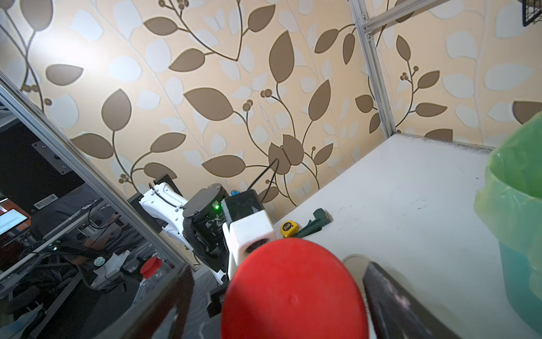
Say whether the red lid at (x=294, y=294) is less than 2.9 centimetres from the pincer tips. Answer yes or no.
Yes.
